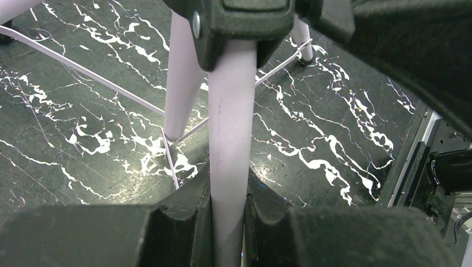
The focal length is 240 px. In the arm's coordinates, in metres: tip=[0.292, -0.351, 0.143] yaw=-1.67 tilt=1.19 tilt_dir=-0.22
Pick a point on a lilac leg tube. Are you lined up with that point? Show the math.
Lilac leg tube: at (300, 30)
Where the gripper would land if lowered vertically: (195, 183)
Gap right in the image ≈ 0.144 m
Gap up in the image ≈ 0.225 m
Image right, in the arm's axes = (cos(yaw), sin(yaw)) = (cos(-1.67), sin(-1.67)) = (-0.099, -0.995)
Image up, in the arm's axes = (-sin(yaw), cos(yaw)) = (0.995, -0.099)
Move = gap right × image right + gap up × image up = 0.144 × (-0.099, -0.995) + 0.225 × (0.995, -0.099) = (0.210, -0.166) m
Target = tip + move = (0.292, -0.351) + (0.210, -0.166) = (0.502, -0.517) m
Length of the move = √(0.210² + (-0.166)²) = 0.268 m
Lined up (within 0.02 m)? 0.268 ≥ 0.02, so no
